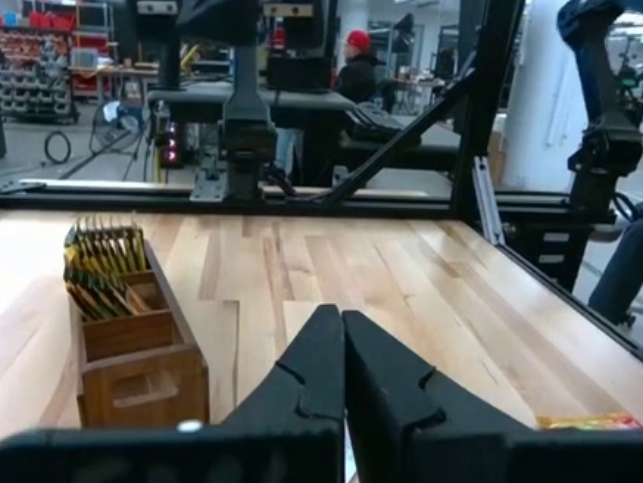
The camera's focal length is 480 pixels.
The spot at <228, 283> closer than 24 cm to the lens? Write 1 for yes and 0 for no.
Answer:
0
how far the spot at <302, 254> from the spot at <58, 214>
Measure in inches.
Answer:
16.0 in
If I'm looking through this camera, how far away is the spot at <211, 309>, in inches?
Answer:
21.2 in
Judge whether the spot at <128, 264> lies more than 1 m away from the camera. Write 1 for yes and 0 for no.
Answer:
0
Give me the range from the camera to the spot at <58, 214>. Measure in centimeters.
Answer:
75.5 cm
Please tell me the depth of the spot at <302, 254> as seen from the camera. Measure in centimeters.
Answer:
70.8 cm
